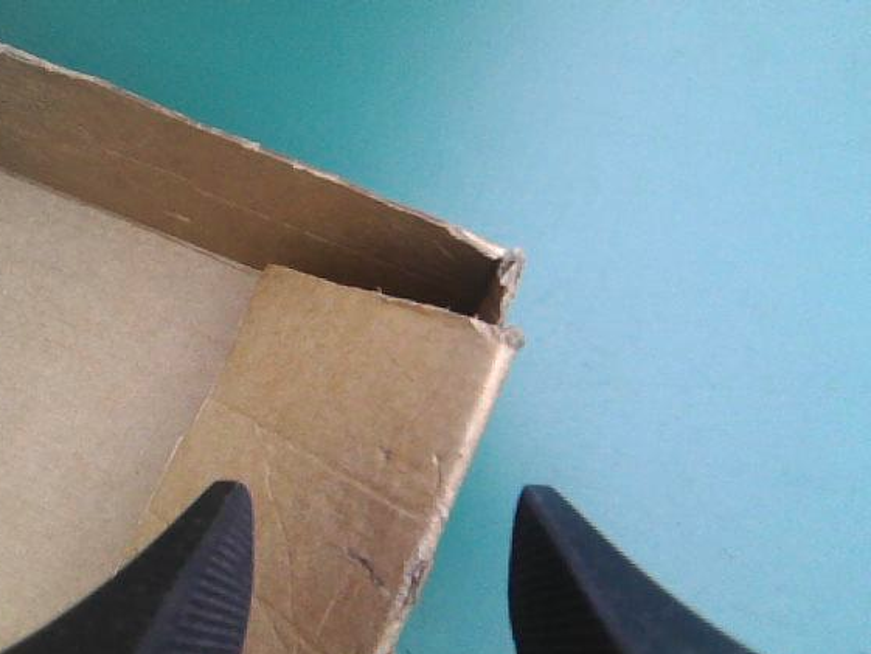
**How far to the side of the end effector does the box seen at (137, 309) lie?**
8.9 centimeters to the left, more or less.

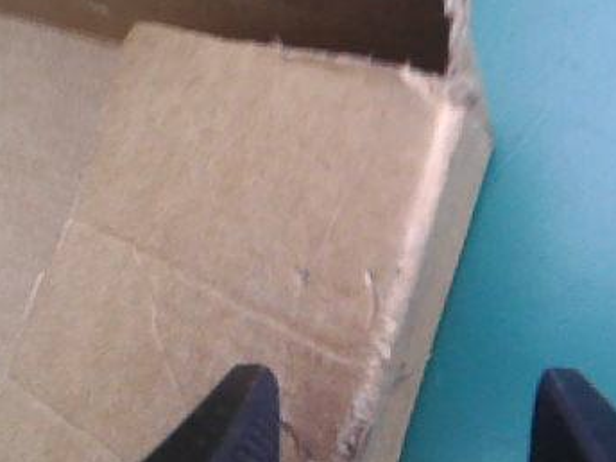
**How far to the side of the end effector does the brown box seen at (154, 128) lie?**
5.3 centimeters to the left, more or less.

